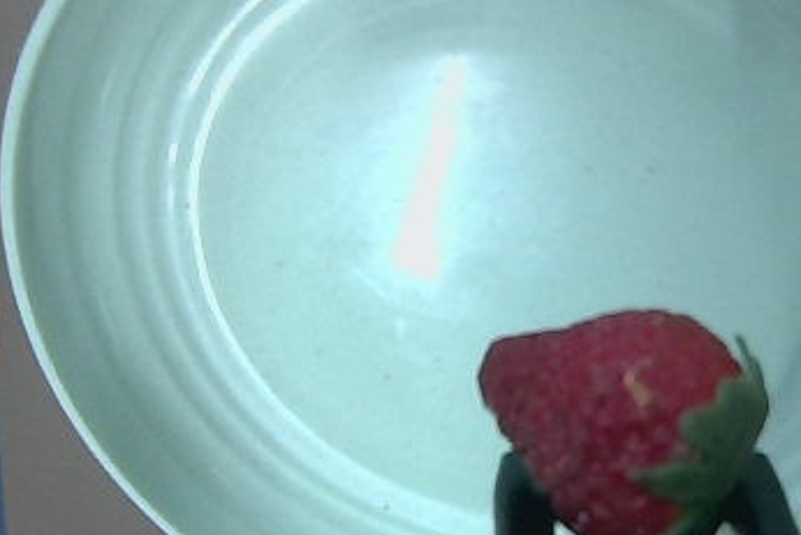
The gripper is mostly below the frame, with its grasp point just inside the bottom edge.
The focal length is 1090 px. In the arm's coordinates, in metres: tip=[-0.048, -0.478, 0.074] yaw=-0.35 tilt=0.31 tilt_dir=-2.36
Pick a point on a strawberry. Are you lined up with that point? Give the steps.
Strawberry: at (630, 415)
Going straight down, the gripper lands at: (669, 273)
Error right in the image ≈ 0.000 m
Error up in the image ≈ 0.027 m, ignoring height (the point only appears below the landing spot because of the viewpoint)
Image right, in the arm's axes = (cos(yaw), sin(yaw)) = (cos(-0.35), sin(-0.35)) = (0.939, -0.343)
Image up, in the arm's axes = (-sin(yaw), cos(yaw)) = (0.343, 0.939)
Move = error right · image right + error up · image up = 0.000 · (0.939, -0.343) + 0.027 · (0.343, 0.939) = (0.009, 0.025) m
New position = tip + move = (-0.048, -0.478) + (0.009, 0.025) = (-0.039, -0.453) m
Length of the move = √(0.009² + 0.025²) = 0.027 m
Lined up (within 0.02 m)? 0.027 ≥ 0.02, so no
